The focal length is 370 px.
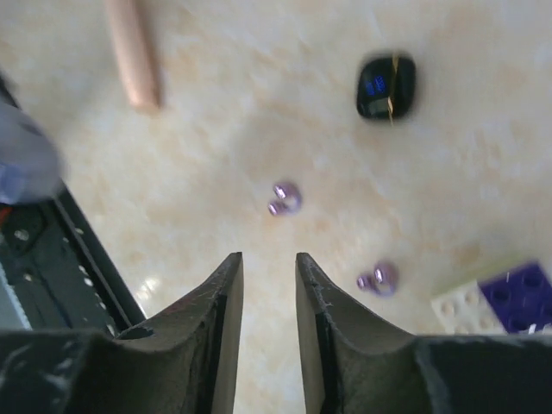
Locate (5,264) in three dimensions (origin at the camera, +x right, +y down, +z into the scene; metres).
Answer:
(-0.355, 0.075, 0.488)

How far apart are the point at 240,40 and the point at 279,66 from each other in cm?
5.4

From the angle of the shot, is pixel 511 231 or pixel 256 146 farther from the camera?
pixel 256 146

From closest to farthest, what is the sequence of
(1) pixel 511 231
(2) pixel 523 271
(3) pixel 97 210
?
1. (2) pixel 523 271
2. (1) pixel 511 231
3. (3) pixel 97 210

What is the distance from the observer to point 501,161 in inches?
10.38

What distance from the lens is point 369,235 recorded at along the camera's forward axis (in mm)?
301

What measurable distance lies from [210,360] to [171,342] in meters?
0.010

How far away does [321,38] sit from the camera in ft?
1.077

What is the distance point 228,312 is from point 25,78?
56.6 cm

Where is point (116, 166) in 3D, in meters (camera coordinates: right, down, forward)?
(-0.182, -0.046, 0.425)

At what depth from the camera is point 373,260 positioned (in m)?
0.298

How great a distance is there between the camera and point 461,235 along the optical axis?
0.272 meters

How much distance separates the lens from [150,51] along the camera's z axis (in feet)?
1.354

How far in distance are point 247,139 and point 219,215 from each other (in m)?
0.078

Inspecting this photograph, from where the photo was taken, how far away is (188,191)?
0.380 meters

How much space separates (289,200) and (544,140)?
194mm

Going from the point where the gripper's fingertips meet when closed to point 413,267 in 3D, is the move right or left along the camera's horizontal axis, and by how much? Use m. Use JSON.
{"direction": "right", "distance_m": 0.108}

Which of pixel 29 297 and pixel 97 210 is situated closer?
pixel 97 210

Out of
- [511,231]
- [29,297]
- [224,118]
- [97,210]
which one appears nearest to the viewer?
[511,231]

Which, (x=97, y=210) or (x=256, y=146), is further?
(x=97, y=210)

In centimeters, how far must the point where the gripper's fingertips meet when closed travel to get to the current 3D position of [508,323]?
13.4

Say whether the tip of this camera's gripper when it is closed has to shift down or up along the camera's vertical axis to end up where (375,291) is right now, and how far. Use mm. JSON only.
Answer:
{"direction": "down", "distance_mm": 46}

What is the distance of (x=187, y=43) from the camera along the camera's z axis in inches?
15.41

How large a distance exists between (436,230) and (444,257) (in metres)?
0.021

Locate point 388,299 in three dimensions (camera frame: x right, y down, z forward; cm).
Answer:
(8.8, 7.3, 29.1)

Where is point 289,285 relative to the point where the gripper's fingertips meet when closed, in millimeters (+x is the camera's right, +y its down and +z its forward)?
(14, 48, 178)

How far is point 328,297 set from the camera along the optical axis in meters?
0.097
